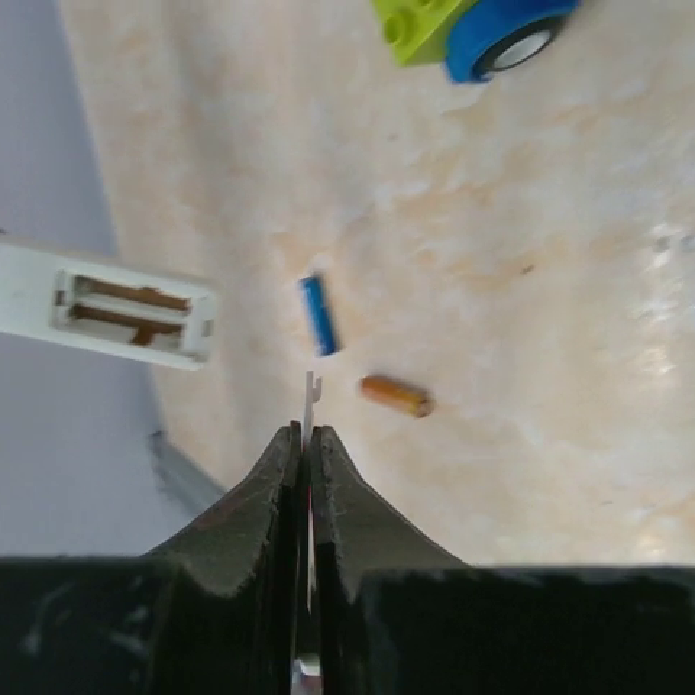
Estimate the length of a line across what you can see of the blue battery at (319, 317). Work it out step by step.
True span ≈ 4.3 cm
Edges: (309, 277), (329, 354)
Apparent span = √((329 - 309)² + (354 - 277)²) = 80 px
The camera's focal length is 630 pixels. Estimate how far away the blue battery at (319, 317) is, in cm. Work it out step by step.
Distance from the camera = focal length · true span / apparent span = 630 · 4.3 / 80 = 33.9 cm
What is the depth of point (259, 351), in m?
0.424
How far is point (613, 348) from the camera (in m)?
0.203
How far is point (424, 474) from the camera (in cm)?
31.3
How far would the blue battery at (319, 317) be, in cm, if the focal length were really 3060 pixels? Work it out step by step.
Distance from the camera = focal length · true span / apparent span = 3060 · 4.3 / 80 = 164.5 cm
